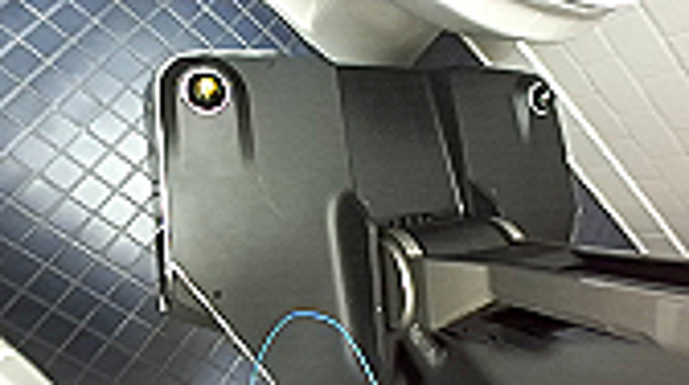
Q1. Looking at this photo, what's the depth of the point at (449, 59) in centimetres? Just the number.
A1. 89.4

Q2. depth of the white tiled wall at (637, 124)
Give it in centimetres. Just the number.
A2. 84.3

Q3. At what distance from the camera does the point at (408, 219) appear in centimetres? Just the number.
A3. 53.0

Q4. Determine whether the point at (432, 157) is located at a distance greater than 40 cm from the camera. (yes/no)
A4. Yes

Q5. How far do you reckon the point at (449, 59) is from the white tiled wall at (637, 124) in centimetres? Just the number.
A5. 45.8

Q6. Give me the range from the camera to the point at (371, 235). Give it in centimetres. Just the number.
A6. 42.7

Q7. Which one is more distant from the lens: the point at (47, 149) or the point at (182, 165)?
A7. point at (47, 149)

